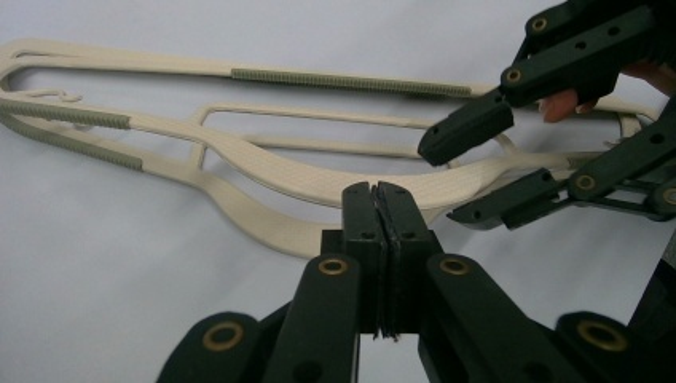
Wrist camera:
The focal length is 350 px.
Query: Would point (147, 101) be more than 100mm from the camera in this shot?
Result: yes
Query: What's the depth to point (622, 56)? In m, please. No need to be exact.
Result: About 0.12m.
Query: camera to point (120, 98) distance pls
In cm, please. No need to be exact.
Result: Point (120, 98) sits about 21cm away.
